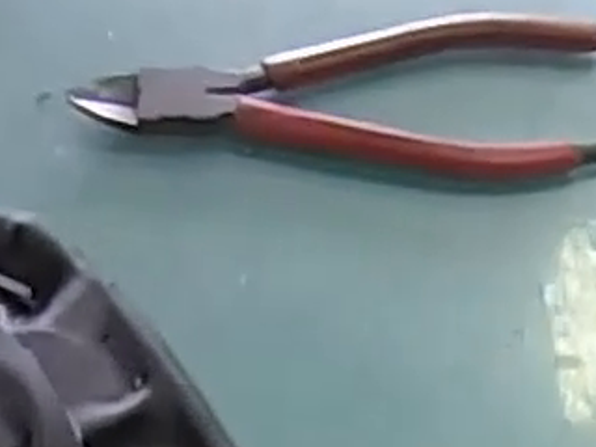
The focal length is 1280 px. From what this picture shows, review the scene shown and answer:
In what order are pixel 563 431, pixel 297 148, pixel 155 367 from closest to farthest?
1. pixel 155 367
2. pixel 563 431
3. pixel 297 148

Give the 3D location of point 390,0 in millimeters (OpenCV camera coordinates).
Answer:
(29, -71, 414)

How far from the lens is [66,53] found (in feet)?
1.304

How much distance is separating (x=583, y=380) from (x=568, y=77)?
0.335 feet

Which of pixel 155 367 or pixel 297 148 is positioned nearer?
pixel 155 367

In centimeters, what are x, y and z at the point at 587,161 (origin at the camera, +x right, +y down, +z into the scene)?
(8.3, -1.8, 37.3)

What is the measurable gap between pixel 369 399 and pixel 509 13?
0.141 metres

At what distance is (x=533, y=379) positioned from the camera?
340 millimetres

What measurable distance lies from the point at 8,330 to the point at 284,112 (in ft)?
0.569

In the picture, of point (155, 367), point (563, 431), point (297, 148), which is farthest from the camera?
point (297, 148)

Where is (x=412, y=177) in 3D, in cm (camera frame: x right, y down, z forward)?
(3.3, -1.3, 37.1)

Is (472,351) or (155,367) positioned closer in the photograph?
(155,367)

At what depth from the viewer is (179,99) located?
37.4 centimetres

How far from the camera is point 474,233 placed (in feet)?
1.195

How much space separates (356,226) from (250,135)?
0.041m

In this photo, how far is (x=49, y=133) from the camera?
377mm

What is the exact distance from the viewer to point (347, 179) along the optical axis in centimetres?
36.8

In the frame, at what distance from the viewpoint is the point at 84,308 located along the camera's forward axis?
221mm

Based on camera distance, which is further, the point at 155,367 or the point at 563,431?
the point at 563,431

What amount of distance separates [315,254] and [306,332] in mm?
26

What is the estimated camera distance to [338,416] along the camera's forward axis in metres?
0.325

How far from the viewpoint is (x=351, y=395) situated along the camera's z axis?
0.329m

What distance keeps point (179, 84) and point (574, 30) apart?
0.122 m
